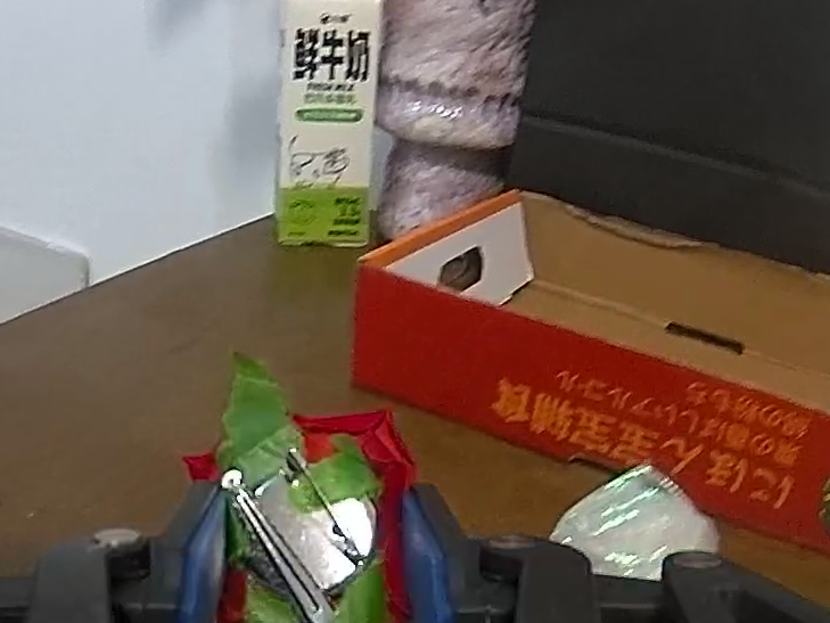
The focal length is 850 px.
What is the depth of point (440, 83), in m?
0.620
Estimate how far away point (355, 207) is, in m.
0.679
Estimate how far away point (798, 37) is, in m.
0.481
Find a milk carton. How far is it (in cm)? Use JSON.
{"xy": [327, 3], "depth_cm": 61.5}
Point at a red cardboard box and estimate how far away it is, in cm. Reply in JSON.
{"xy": [808, 409], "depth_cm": 32.2}
